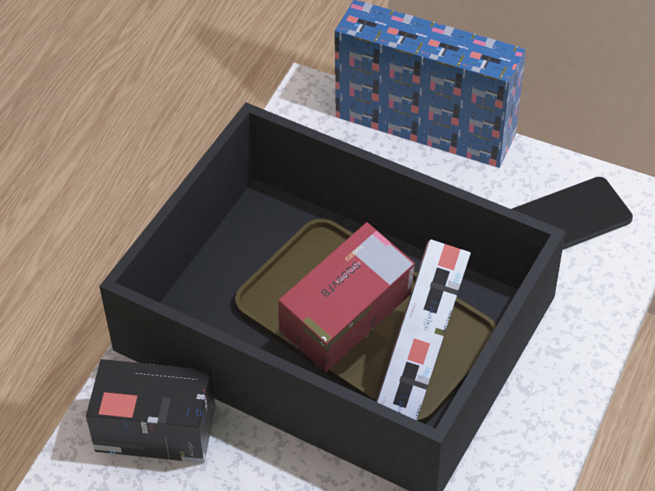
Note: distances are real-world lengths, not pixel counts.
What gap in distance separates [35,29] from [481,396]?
174.0 cm

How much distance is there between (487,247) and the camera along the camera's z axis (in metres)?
1.762

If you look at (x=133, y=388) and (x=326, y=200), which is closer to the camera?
(x=133, y=388)

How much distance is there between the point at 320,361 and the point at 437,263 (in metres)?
0.159

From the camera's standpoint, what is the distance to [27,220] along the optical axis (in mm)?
2791

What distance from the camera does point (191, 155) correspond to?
113.38 inches

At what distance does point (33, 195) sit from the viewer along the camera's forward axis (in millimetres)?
2826

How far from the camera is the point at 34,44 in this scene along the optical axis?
120.60 inches

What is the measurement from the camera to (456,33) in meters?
1.837

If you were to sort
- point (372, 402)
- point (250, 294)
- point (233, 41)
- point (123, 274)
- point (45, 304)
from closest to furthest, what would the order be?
point (372, 402)
point (123, 274)
point (250, 294)
point (45, 304)
point (233, 41)

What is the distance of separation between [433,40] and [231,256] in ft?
1.126

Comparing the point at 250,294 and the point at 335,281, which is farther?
the point at 250,294

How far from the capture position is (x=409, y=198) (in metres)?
1.769

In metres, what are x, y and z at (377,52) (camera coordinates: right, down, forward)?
(0.059, -0.225, 1.841)

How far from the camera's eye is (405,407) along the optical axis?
64.22 inches

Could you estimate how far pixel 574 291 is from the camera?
1.790 m

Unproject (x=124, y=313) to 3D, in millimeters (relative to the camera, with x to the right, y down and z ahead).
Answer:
(-216, 72, 1671)

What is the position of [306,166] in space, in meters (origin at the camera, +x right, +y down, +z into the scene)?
(-0.024, -0.091, 1.824)

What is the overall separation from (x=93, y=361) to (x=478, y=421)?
1.088 metres

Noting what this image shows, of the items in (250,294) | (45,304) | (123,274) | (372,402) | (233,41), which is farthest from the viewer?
(233,41)

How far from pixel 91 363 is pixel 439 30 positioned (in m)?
1.024

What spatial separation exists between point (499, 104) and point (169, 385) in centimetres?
51.2
